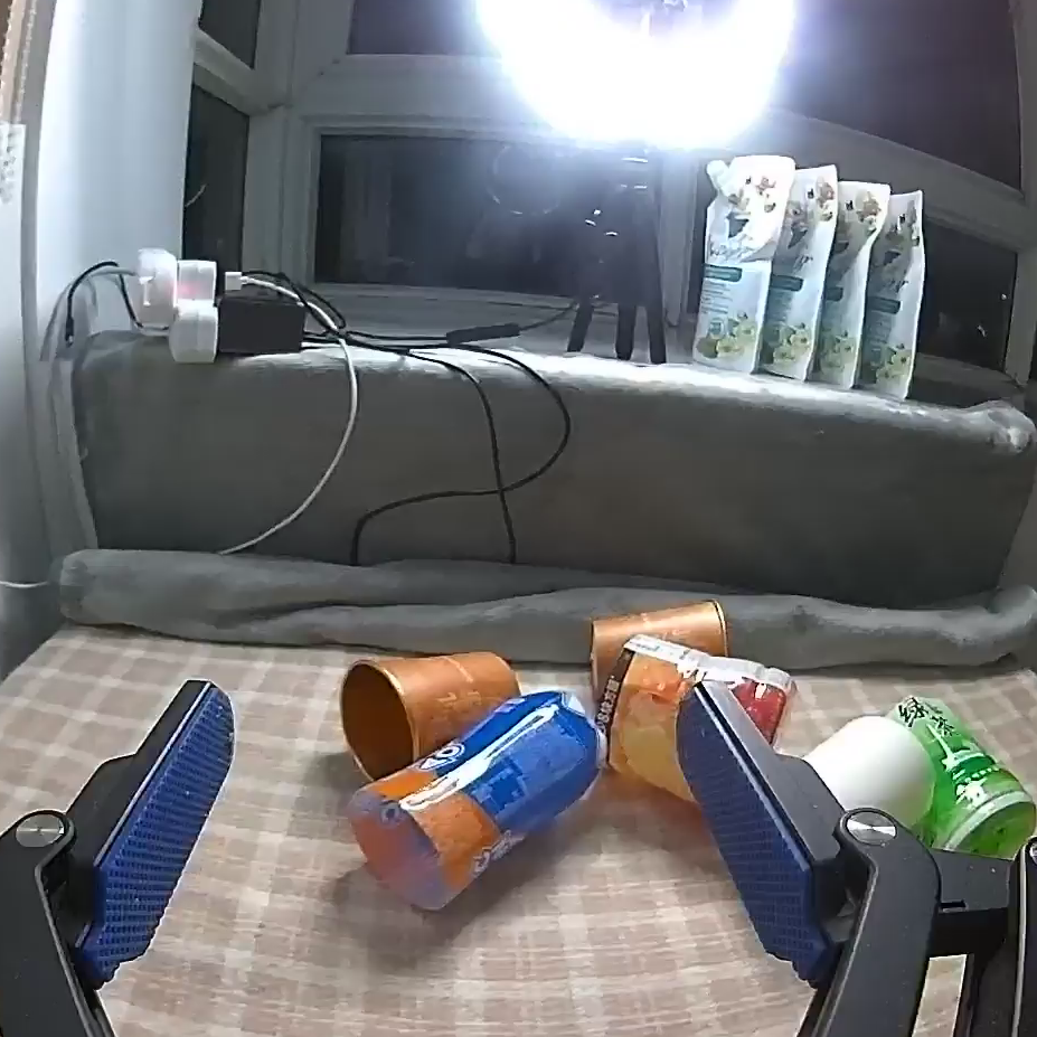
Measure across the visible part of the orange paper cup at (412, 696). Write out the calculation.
Physical size ≈ 9.4 cm
Endpoints: (344, 737), (486, 653)
Apparent size = √((486 - 344)² + (737 - 653)²) = 165 px
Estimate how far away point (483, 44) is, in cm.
102.2
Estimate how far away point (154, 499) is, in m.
0.508
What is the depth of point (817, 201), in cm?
58.2
